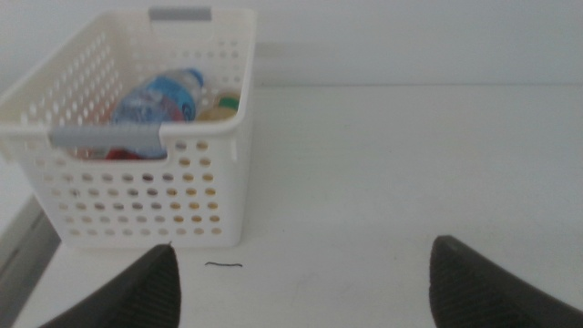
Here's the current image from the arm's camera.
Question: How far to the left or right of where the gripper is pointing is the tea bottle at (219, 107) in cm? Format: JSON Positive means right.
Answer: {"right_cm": -8.5}

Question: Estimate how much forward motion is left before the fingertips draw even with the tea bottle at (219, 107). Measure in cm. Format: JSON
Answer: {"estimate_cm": 36.0}

